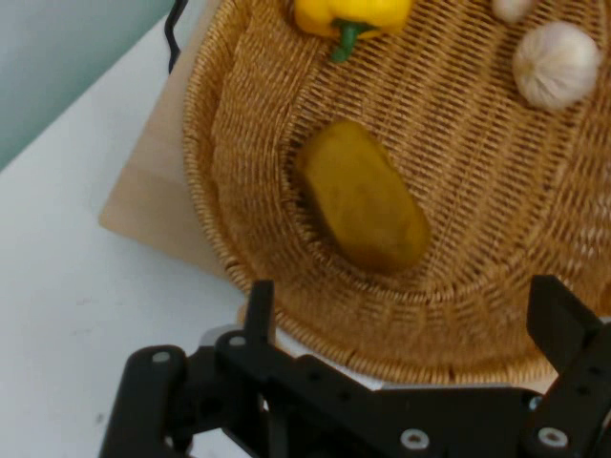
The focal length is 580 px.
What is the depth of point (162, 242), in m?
0.370
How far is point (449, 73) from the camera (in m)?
0.375
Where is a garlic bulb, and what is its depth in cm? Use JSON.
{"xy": [557, 65], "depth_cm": 33.2}
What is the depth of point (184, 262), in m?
0.381
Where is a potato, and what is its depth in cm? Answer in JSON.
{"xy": [368, 201], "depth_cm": 31.6}
